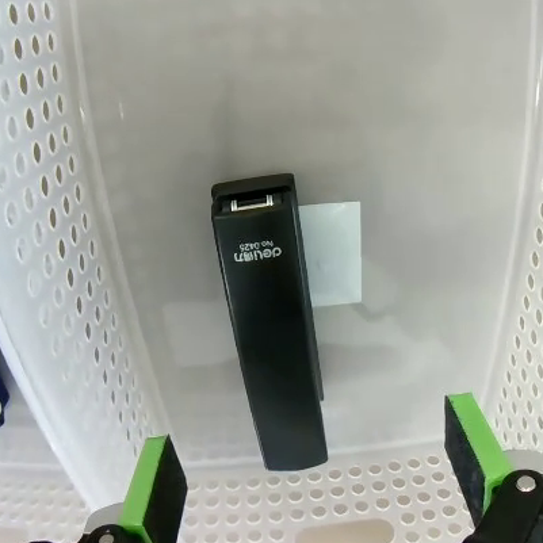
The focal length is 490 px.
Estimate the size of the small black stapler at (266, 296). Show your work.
Actual span: about 12.0 cm
Edge pixels: (250, 179), (291, 470)
Span in the image = sqrt((291 - 250)^2 + (470 - 179)^2) = 294 px
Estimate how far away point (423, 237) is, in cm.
21.1
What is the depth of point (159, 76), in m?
0.167
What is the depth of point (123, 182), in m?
0.187
